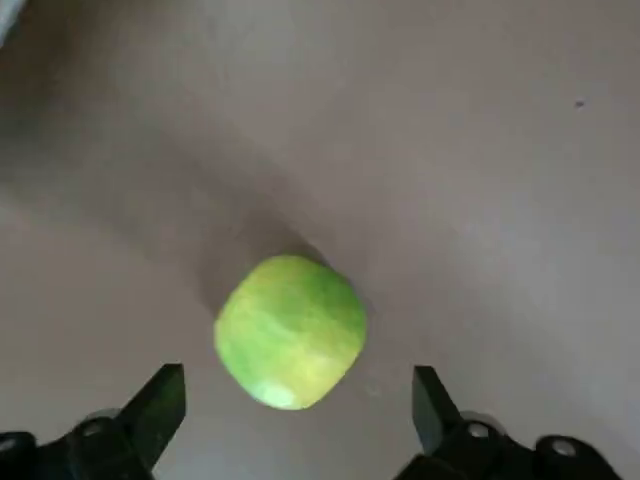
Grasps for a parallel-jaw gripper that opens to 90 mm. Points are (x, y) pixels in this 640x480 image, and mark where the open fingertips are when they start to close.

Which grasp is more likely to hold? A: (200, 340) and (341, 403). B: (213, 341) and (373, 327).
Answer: B

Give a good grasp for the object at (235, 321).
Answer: [[212, 307], [370, 343]]

